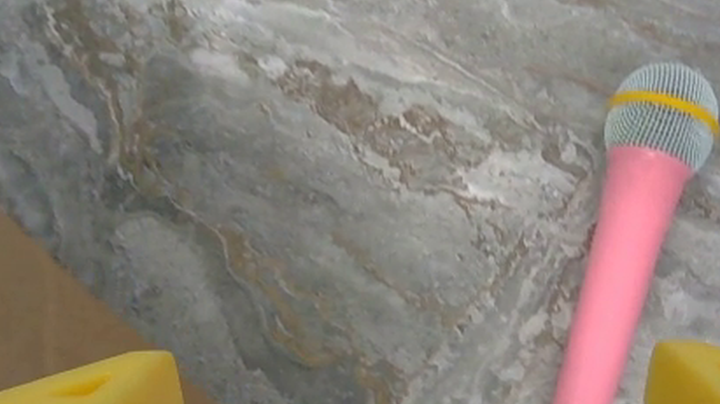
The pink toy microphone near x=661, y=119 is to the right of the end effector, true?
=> yes
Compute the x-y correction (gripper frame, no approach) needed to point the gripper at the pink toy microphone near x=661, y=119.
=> 4.5 inches to the right; 2.3 inches down
